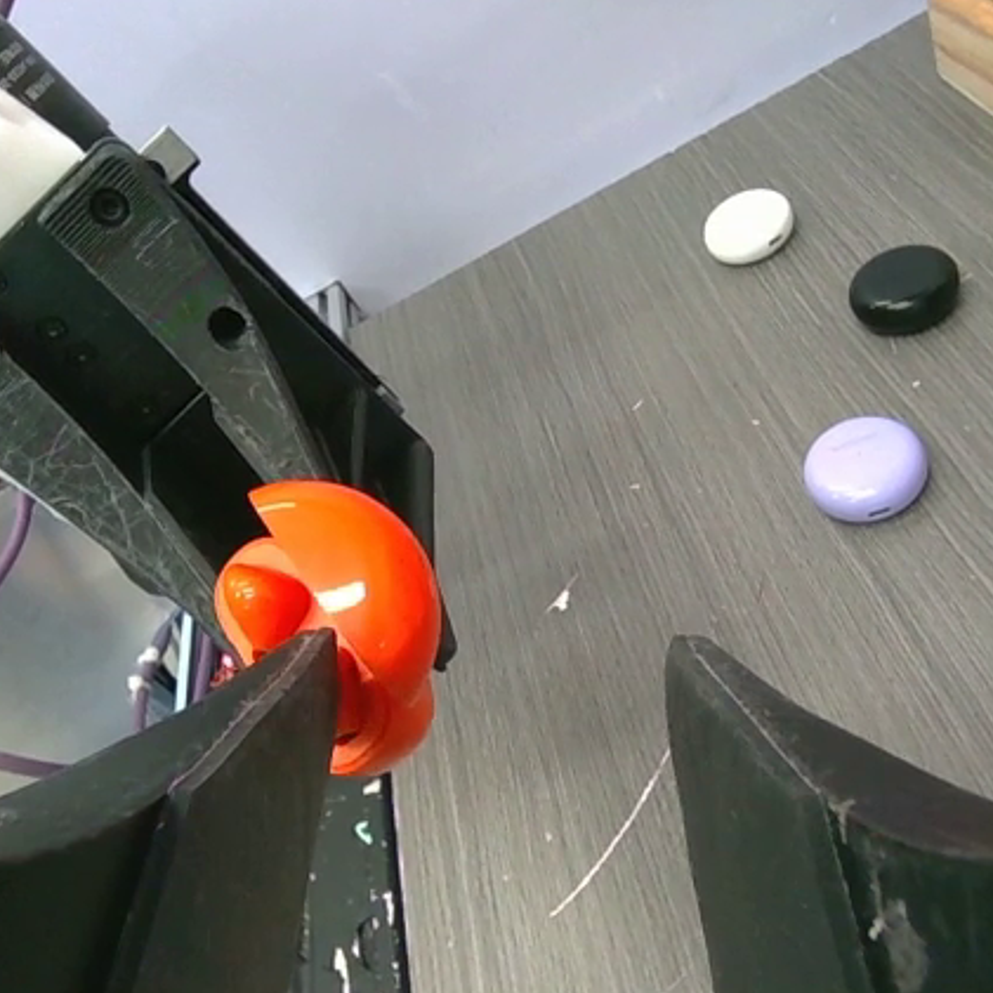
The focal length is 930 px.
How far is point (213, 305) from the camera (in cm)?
18.9
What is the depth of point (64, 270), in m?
0.196
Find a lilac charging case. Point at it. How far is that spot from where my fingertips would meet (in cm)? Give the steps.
Where the fingertips would meet: at (499, 652), depth ≈ 14.9 cm
Lilac charging case: at (869, 461), depth ≈ 37.9 cm
Ahead = object depth - fingertip depth = 37.9 - 14.9 = 23.0 cm
Right of the fingertips ≈ 14.8 cm
Down from the fingertips ≈ -5.1 cm
Distance = √(ahead² + right² + down²) = √(23.0² + 14.8² + (-5.1)²) = 27.8 cm
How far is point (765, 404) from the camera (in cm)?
44.9
